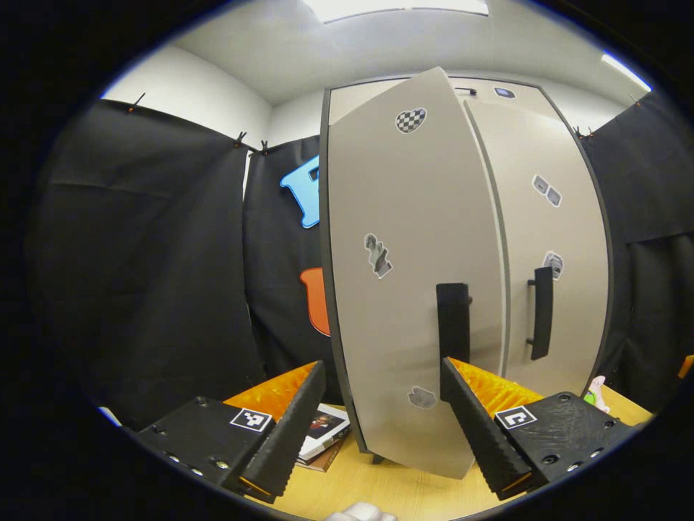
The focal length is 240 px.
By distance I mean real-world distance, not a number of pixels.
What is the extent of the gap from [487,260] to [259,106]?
2.08 meters

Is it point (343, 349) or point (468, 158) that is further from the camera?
point (343, 349)

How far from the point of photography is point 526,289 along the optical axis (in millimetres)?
198

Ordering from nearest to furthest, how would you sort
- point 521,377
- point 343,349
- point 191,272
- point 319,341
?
point 521,377 < point 343,349 < point 191,272 < point 319,341

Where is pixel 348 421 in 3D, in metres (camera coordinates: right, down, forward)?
(-0.024, 0.535, 0.529)

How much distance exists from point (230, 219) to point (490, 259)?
0.94 m

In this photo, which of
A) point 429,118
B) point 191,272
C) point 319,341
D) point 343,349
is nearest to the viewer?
point 429,118

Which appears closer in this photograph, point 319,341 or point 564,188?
point 564,188

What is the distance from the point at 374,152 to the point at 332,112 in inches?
7.45

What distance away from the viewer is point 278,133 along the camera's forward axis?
1.44m

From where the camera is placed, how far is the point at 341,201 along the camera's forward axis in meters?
0.36

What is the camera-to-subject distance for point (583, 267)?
0.632ft

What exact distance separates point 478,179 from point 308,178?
83.4cm

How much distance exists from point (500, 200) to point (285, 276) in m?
0.83

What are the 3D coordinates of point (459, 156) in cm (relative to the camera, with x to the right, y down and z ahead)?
(13.0, -14.6, 23.0)

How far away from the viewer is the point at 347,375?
0.36 metres

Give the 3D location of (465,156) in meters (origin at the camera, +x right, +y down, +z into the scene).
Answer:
(0.137, -0.144, 0.225)

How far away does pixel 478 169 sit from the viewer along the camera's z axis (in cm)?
21.5

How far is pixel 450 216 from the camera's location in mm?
244

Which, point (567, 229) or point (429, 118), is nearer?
point (567, 229)

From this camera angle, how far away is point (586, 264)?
0.19 meters

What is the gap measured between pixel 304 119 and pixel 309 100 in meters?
0.26

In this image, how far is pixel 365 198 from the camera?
32.7cm
